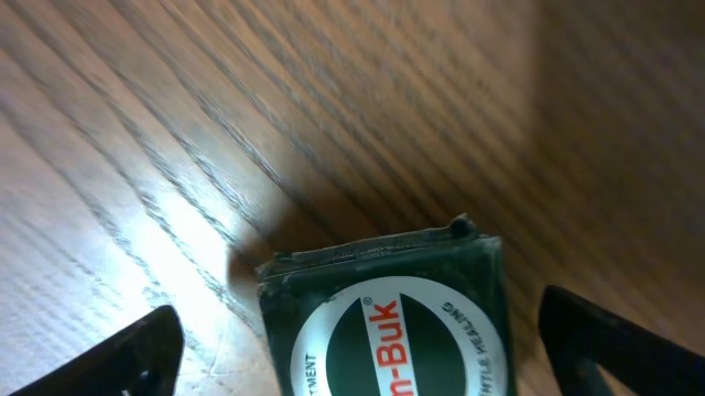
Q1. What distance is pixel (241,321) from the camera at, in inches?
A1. Pixel (241,321) sits about 4.6 in away.

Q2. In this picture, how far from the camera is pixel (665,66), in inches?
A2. About 4.0 in from the camera.

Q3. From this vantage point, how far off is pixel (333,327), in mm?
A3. The depth is 91 mm.

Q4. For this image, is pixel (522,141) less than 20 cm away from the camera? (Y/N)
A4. Y

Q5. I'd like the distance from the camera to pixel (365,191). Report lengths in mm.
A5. Roughly 110 mm.

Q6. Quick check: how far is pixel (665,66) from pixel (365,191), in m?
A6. I get 0.094 m.

